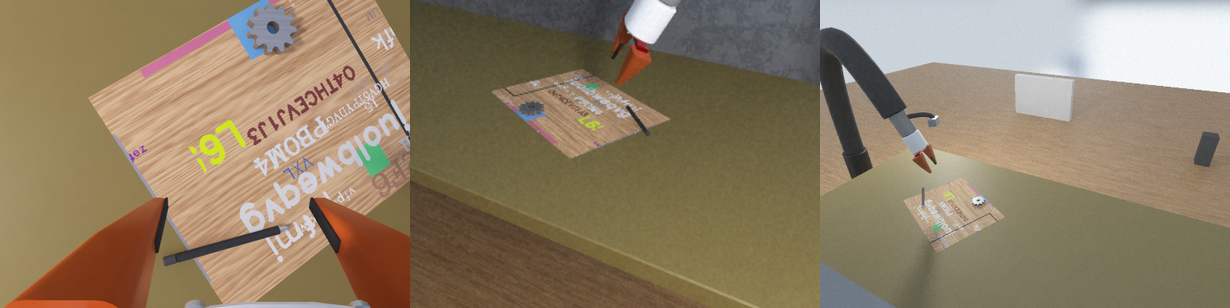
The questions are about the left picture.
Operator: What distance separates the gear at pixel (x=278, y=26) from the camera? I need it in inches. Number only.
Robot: 9.3
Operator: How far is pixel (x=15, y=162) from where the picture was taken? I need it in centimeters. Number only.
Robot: 20.5
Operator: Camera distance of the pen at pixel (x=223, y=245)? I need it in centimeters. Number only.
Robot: 22.1
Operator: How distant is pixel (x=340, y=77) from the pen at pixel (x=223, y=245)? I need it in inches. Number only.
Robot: 7.1
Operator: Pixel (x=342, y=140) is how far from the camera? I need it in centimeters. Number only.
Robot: 25.0
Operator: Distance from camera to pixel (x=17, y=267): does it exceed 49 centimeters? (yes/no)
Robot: no
